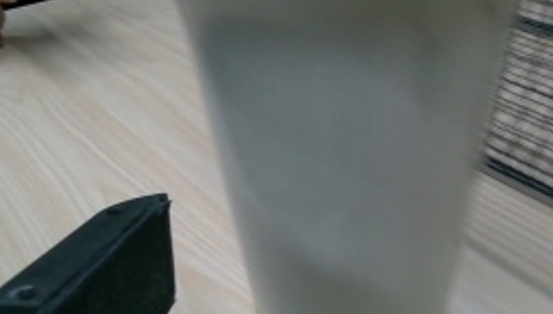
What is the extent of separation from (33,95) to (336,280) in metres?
0.31

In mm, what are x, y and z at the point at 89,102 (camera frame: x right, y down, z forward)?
(-131, -39, 354)

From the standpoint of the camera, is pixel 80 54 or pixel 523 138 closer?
pixel 523 138

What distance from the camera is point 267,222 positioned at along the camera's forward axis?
134 mm

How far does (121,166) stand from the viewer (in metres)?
0.28

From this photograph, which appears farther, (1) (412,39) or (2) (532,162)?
(2) (532,162)

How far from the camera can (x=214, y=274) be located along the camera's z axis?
21.2 cm

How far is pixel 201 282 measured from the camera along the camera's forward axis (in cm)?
20.8

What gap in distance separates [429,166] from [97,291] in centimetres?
8.2

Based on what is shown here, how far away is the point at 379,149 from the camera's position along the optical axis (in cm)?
11.0

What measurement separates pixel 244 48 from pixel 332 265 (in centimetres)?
6.6

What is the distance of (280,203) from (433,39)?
0.188 feet

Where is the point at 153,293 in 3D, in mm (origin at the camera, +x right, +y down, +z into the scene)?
(-22, 25, 86)

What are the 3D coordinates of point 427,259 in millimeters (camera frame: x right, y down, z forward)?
(46, 31, 138)

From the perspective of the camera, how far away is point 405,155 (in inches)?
4.42

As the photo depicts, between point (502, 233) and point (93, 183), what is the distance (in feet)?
0.72

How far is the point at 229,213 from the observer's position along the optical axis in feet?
0.80

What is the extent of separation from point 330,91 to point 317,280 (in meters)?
0.06

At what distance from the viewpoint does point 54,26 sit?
487mm

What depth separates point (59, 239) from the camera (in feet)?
0.79

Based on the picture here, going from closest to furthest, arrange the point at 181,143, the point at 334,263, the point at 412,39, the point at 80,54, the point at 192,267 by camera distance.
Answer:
the point at 412,39, the point at 334,263, the point at 192,267, the point at 181,143, the point at 80,54

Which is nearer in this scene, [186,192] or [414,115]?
[414,115]

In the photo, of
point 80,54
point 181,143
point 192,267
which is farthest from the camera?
point 80,54
